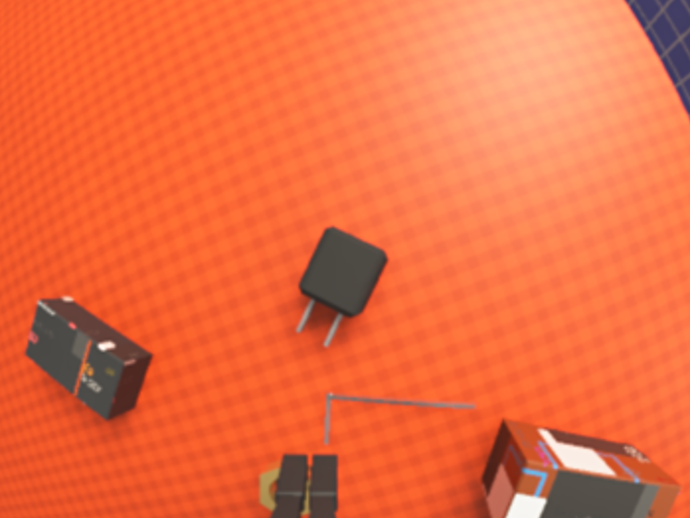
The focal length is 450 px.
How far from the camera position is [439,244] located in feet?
0.627

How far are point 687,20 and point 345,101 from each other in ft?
1.833

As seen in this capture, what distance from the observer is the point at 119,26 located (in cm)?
22.4

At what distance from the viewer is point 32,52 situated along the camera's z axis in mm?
237

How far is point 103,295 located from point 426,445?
17.9 centimetres

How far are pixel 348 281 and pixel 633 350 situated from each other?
13.4 cm

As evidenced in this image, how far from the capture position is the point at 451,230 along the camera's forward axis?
0.190 metres

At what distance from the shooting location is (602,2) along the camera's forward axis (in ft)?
0.596

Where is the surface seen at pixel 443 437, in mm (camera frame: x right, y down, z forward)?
(44, 79, 187)

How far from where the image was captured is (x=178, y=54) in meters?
0.216

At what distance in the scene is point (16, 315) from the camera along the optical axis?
22.8 cm

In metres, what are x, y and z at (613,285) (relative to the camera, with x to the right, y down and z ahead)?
(0.120, 0.010, 0.178)

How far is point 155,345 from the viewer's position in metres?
0.211
